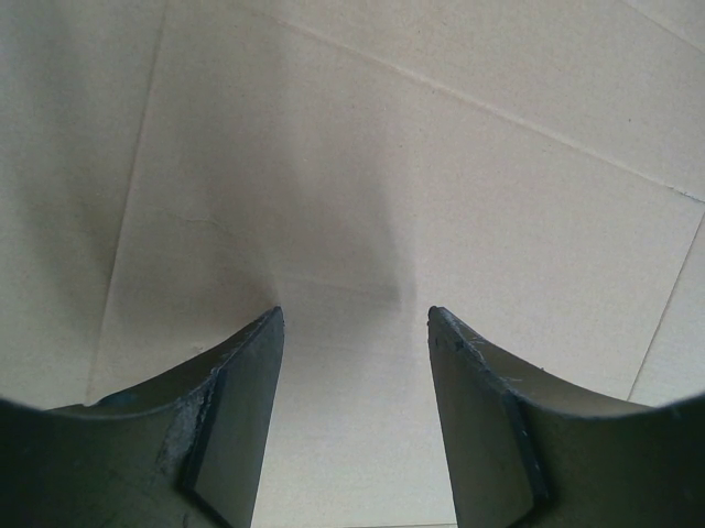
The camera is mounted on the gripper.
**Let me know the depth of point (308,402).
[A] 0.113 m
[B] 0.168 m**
[B]

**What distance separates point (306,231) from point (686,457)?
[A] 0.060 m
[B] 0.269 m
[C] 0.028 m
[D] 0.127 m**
[D]

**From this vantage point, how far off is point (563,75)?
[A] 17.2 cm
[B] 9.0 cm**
[A]

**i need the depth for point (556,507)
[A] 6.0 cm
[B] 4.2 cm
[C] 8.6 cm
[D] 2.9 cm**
[A]

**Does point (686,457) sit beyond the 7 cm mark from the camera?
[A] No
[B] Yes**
[A]

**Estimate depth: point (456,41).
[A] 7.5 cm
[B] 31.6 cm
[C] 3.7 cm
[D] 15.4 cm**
[D]

